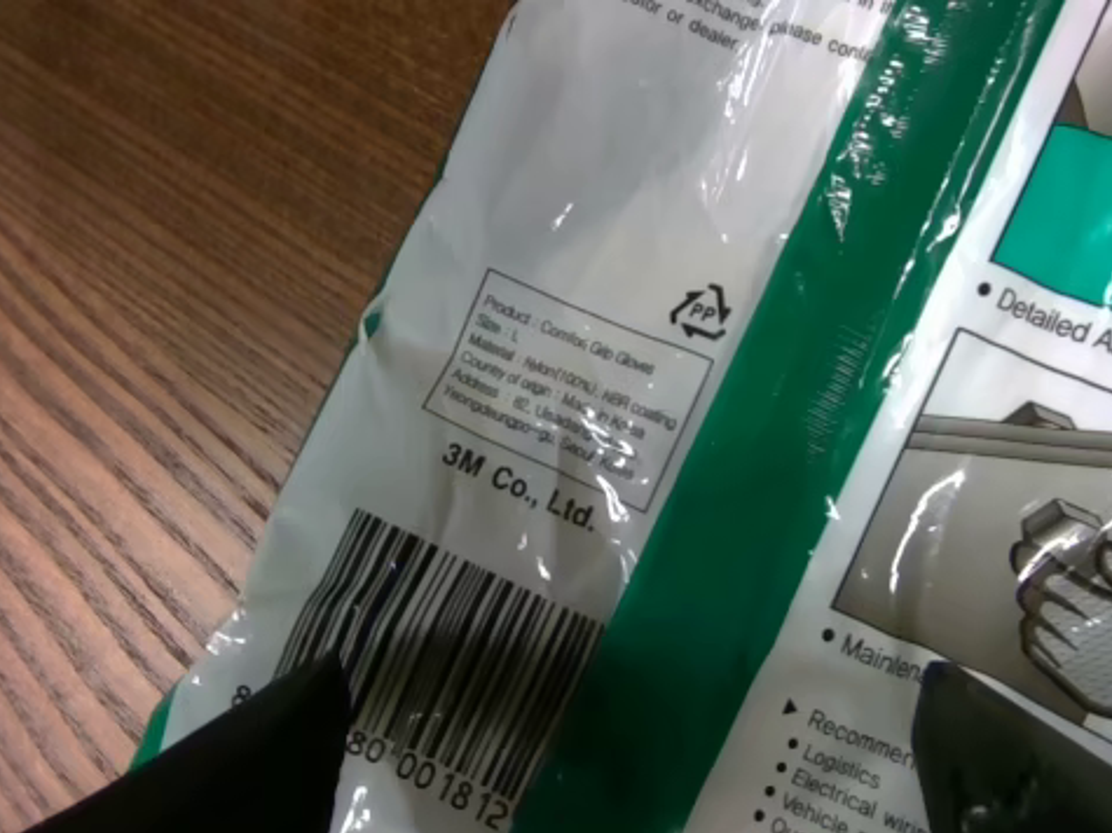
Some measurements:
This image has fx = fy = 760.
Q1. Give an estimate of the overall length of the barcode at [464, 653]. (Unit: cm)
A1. 3.9 cm.

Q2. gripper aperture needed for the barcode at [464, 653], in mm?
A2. 28 mm.

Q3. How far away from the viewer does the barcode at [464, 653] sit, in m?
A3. 0.103 m.

